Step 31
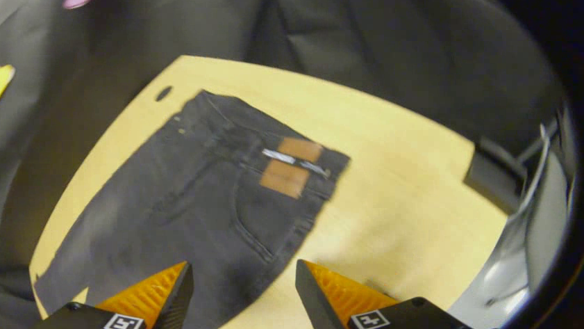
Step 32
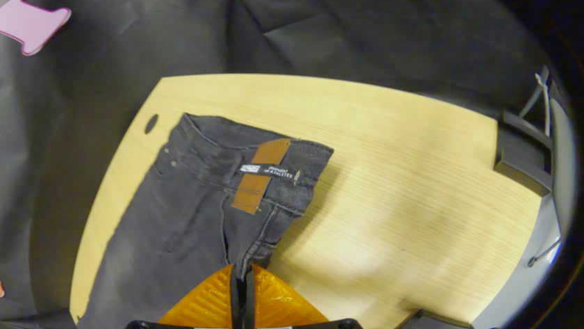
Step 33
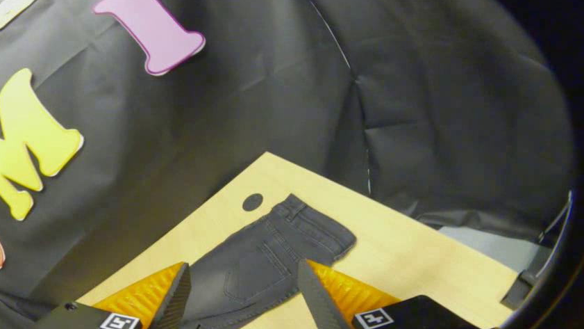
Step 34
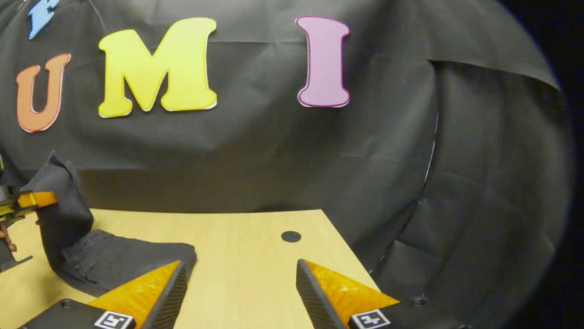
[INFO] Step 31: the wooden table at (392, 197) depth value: 19.6 centimeters
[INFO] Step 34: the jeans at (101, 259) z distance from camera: 34.0 centimeters
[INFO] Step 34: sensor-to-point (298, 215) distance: 74.9 centimeters
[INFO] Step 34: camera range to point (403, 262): 80.1 centimeters
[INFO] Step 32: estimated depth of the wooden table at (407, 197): 16.6 centimeters
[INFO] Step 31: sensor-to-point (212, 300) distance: 16.6 centimeters
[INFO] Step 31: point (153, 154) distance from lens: 30.9 centimeters
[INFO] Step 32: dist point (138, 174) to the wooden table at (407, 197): 43.9 centimeters
